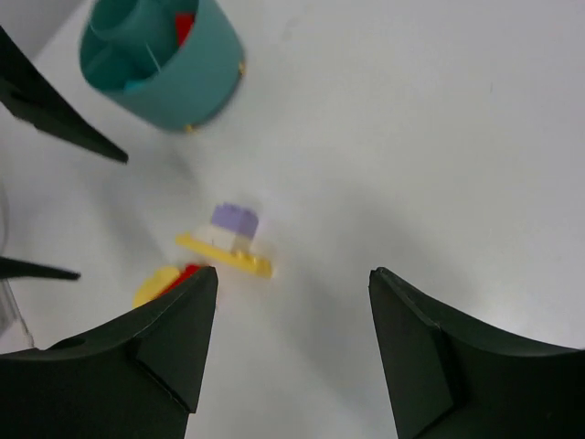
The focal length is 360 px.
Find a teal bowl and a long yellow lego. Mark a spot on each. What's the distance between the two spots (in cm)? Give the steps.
Teal bowl: at (189, 87), depth ≈ 34.1 cm
Long yellow lego: at (244, 261), depth ≈ 31.4 cm
Offset across the image ≈ 17.2 cm
Depth offset = 34.1 - 31.4 = 2.7 cm
Distance = sqrt(offset across the image^2 + depth offset^2) = sqrt(17.2^2 + 2.7^2) = 17.4 cm
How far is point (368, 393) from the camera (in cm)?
27.8
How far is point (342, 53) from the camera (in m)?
0.360
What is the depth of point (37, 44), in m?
0.618
